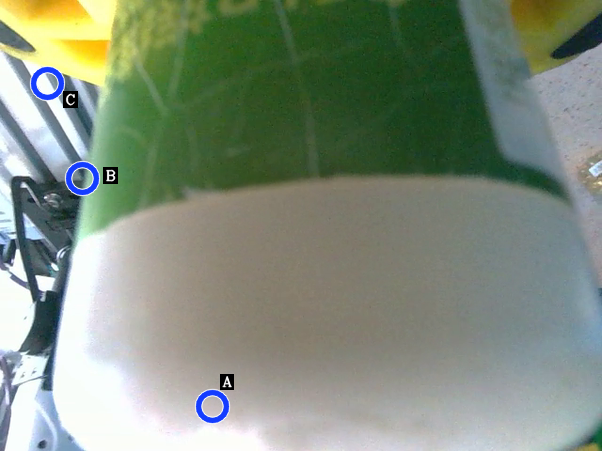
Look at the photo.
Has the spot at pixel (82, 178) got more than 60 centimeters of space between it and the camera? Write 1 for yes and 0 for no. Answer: 0
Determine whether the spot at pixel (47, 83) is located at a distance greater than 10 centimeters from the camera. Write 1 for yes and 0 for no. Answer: 1
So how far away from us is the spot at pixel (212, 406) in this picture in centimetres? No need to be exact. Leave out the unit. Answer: 4
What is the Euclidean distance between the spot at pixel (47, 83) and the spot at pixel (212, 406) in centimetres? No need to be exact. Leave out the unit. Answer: 29
